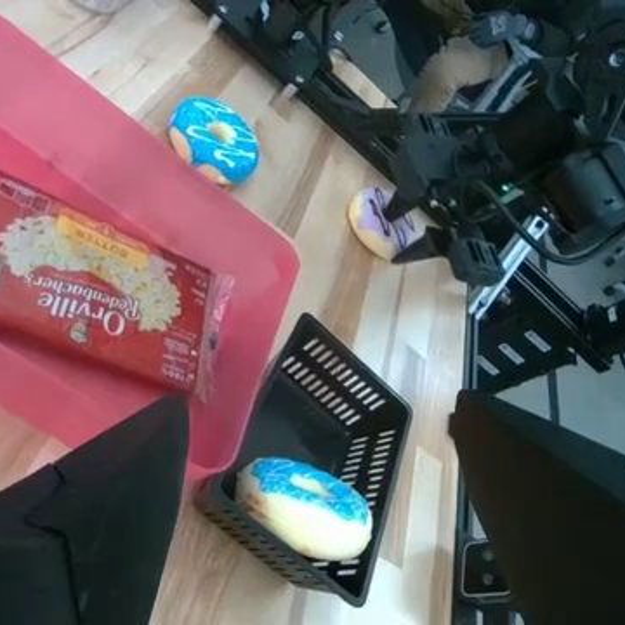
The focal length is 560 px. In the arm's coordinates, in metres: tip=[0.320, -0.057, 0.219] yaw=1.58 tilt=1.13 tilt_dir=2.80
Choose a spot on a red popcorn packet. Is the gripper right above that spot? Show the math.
Red popcorn packet: pixel (25, 266)
Spot straight below the gripper: (6, 607)
Offset right in the image ≈ -0.045 m (measured in the arm's xy plane; from this camera angle, the point appears right of the landing spot)
Offset up in the image ≈ 0.168 m
Image right, in the arm's axes = (cos(yaw), sin(yaw)) = (cos(1.58), sin(1.58)) = (-0.009, 1.000)
Image up, in the arm's axes = (-sin(yaw), cos(yaw)) = (-1.000, -0.009)
Move = offset right * image right + offset up * image up = -0.045 * (-0.009, 1.000) + 0.168 * (-1.000, -0.009) = (-0.168, -0.047) m
New position = tip + move = (0.320, -0.057) + (-0.168, -0.047) = (0.152, -0.104) m
Length of the move = sqrt((-0.168)^2 + (-0.047)^2) = 0.174 m
Lined up (within 0.02 m)? 0.174 >= 0.02, so no
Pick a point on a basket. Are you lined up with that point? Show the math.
Basket: pixel (330, 417)
Spot straight below the gripper: (6, 607)
Offset right in the image ≈ 0.196 m
Offset up in the image ≈ 0.156 m
Image right, in the arm's axes = (cos(yaw), sin(yaw)) = (cos(1.58), sin(1.58)) = (-0.009, 1.000)
Image up, in the arm's axes = (-sin(yaw), cos(yaw)) = (-1.000, -0.009)
Move = offset right * image right + offset up * image up = 0.196 * (-0.009, 1.000) + 0.156 * (-1.000, -0.009) = (-0.158, 0.195) m
New position = tip + move = (0.320, -0.057) + (-0.158, 0.195) = (0.162, 0.138) m
Length of the move = sqrt((-0.158)^2 + 0.195^2) = 0.251 m
Lined up (within 0.02 m)? 0.251 >= 0.02, so no
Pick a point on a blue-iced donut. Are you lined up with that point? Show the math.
Blue-iced donut: pixel (214, 141)
Spot straight below the gripper: (6, 607)
Offset right in the image ≈ 0.054 m
Offset up in the image ≈ 0.352 m
Image right, in the arm's axes = (cos(yaw), sin(yaw)) = (cos(1.58), sin(1.58)) = (-0.009, 1.000)
Image up, in the arm's axes = (-sin(yaw), cos(yaw)) = (-1.000, -0.009)
Move = offset right * image right + offset up * image up = 0.054 * (-0.009, 1.000) + 0.352 * (-1.000, -0.009) = (-0.352, 0.051) m
New position = tip + move = (0.320, -0.057) + (-0.352, 0.051) = (-0.032, -0.006) m
Length of the move = sqrt((-0.352)^2 + 0.051^2) = 0.356 m
Lined up (within 0.02 m)? 0.356 >= 0.02, so no
